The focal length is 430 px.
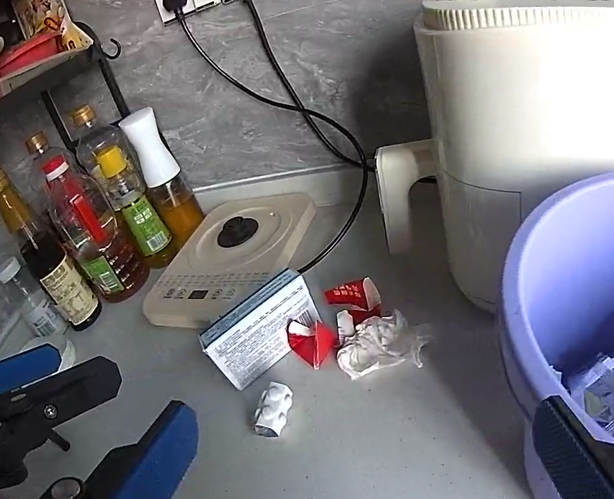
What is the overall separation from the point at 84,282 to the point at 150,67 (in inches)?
12.11

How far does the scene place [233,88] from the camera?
0.520 m

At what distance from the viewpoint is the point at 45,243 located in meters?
0.487

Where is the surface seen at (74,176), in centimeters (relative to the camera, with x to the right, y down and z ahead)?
(-30.7, -9.9, 49.4)

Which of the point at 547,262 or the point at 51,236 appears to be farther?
the point at 51,236

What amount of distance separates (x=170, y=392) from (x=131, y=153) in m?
0.324

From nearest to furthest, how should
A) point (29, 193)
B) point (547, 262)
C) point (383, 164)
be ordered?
1. point (547, 262)
2. point (383, 164)
3. point (29, 193)

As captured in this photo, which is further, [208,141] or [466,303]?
[208,141]

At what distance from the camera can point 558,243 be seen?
0.189m

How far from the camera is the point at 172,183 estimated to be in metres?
0.565

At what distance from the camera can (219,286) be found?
463 mm

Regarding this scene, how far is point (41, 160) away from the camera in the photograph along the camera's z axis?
21.02 inches

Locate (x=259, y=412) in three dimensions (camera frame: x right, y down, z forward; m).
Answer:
(-0.040, 0.128, 0.319)

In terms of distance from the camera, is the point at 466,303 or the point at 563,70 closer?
the point at 563,70

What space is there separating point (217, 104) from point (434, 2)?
350 mm

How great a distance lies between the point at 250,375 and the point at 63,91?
21.32 inches

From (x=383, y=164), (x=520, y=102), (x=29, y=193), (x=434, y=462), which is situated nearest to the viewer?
(x=520, y=102)

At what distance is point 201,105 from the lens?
0.548m

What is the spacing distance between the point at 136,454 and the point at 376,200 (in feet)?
1.630

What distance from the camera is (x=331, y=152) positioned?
0.544m

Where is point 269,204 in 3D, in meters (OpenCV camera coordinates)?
(-0.051, -0.061, 0.571)

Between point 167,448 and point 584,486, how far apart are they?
97 mm

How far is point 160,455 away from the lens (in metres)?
0.088
